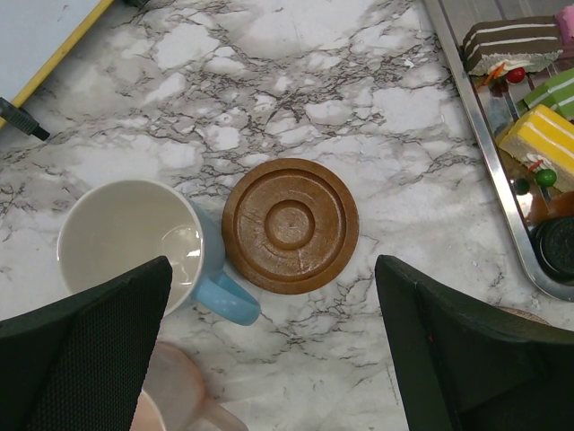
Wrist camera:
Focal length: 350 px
[INFO] forward reach from fingertips to the round brown saucer at pixel [290, 225]: 10 cm
